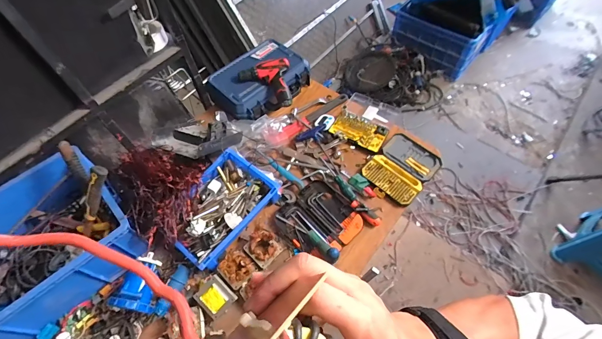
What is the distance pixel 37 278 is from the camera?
81.6 cm

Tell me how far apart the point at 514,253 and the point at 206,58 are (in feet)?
7.257

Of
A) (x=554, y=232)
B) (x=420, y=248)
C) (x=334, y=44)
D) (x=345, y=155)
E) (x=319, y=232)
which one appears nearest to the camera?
(x=319, y=232)

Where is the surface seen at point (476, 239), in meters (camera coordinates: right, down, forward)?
(0.971, 0.389, 1.701)

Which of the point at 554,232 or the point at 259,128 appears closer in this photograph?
the point at 259,128

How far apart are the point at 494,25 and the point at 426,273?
6.090ft

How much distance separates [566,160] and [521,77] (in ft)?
2.320

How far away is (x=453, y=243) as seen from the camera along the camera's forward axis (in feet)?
5.543

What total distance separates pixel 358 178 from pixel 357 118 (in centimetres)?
25.5

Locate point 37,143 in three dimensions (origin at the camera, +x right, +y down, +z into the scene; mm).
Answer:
(-776, -76, 906)

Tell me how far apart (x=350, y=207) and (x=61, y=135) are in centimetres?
91.5

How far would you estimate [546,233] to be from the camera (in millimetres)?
1891

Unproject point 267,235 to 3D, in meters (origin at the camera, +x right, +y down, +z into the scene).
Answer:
(-0.095, 0.185, 0.858)

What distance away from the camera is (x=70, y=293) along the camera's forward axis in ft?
2.601

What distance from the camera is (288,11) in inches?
78.38

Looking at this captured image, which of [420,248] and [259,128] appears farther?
[420,248]

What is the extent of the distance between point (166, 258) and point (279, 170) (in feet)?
1.377

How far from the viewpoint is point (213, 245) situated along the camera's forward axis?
81.4 cm

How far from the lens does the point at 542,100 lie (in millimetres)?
2321

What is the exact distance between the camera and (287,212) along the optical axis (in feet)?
3.083

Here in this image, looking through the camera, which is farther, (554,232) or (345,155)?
(554,232)

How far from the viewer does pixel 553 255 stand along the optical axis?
5.560 feet

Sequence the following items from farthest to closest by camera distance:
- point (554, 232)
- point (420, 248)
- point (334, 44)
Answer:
point (334, 44) > point (554, 232) > point (420, 248)
